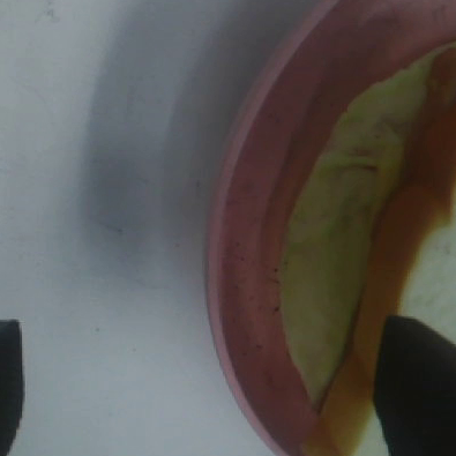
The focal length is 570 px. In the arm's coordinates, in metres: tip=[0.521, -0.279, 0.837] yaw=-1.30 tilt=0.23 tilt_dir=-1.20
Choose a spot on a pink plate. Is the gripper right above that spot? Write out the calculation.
Pink plate: pixel (404, 5)
Where the gripper would land: (143, 226)
Gap right in the image ≈ 0.079 m
Gap up in the image ≈ 0.071 m
Image right, in the arm's axes = (cos(yaw), sin(yaw)) = (cos(-1.30), sin(-1.30)) = (0.267, -0.964)
Image up, in the arm's axes = (-sin(yaw), cos(yaw)) = (0.964, 0.267)
Move = gap right · image right + gap up · image up = 0.079 · (0.267, -0.964) + 0.071 · (0.964, 0.267) = (0.090, -0.057) m
Goal = tip + move = (0.521, -0.279) + (0.090, -0.057) = (0.611, -0.336) m
Length of the move = √(0.090² + (-0.057)²) = 0.107 m
Lined up (within 0.02 m)? 0.107 ≥ 0.02, so no
